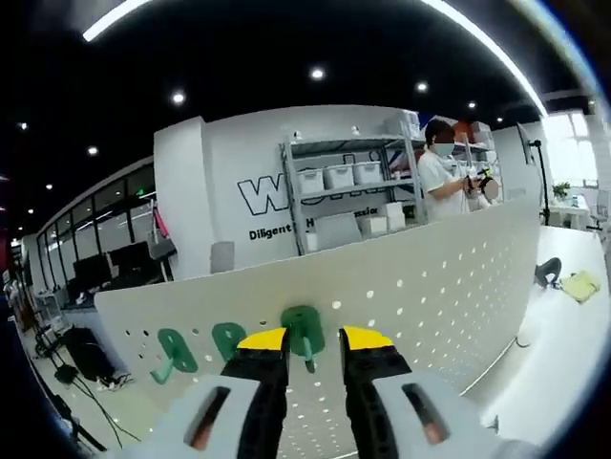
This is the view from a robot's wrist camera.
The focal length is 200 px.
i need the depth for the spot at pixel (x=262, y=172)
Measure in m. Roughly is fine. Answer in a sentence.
I'd say 2.4 m.

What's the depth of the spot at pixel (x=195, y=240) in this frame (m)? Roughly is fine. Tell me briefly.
2.1 m, roughly.

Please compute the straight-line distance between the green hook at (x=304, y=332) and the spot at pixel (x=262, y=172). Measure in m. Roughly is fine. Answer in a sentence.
I get 2.5 m.

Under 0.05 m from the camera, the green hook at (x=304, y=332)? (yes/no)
no

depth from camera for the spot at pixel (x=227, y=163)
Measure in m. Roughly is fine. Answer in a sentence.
It's 2.3 m away.

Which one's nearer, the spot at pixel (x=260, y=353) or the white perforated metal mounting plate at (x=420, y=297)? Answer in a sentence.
I'd say the spot at pixel (x=260, y=353).

